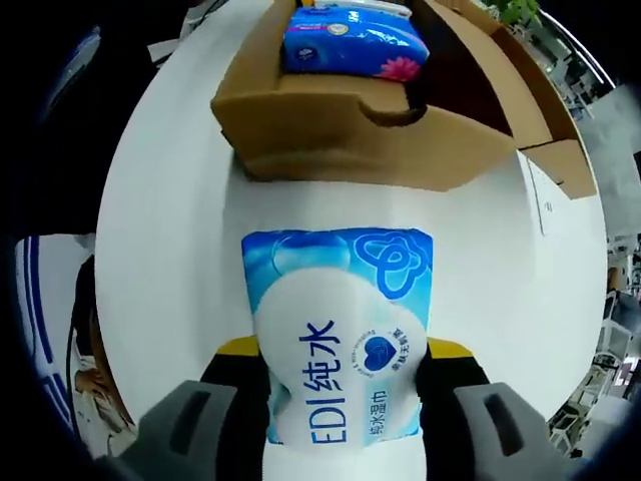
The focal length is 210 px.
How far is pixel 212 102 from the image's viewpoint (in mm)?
61

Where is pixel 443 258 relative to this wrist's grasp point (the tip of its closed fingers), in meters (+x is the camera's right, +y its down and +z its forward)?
(0.076, -0.044, 0.031)

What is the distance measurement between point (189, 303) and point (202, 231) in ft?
0.202

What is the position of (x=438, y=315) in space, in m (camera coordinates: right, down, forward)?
(0.084, 0.058, 0.153)

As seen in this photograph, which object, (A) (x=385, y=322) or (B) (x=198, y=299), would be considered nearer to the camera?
(A) (x=385, y=322)

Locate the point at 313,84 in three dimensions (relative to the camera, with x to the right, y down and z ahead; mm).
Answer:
(-22, -157, 162)

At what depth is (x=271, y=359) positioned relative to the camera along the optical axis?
0.235 ft

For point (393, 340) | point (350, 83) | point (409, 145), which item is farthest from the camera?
point (350, 83)

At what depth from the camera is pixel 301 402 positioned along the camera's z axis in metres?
0.068

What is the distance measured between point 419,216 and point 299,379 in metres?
0.143

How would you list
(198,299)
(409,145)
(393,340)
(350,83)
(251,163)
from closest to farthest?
(393,340) < (409,145) < (251,163) < (198,299) < (350,83)

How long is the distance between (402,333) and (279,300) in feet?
0.156

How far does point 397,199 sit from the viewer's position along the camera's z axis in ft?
0.523

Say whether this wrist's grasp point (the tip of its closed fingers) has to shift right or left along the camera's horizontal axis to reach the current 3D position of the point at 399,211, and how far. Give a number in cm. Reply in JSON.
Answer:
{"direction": "right", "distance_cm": 3.8}

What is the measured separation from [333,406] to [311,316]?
4.1 centimetres

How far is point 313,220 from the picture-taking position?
154 millimetres

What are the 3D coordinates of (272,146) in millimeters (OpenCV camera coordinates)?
(-34, -52, 101)

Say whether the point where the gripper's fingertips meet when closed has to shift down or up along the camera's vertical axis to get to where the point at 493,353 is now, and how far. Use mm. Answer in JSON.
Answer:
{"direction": "down", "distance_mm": 59}

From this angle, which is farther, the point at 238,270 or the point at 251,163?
the point at 238,270

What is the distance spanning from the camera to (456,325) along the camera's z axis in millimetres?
153

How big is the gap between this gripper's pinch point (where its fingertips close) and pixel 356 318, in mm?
64

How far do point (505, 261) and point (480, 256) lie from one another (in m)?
0.040

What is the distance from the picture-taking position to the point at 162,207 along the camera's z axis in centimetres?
14.6

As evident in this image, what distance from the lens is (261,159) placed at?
0.114 metres

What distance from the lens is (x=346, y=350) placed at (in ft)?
0.230

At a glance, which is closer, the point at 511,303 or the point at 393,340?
the point at 393,340

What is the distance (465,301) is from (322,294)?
148mm
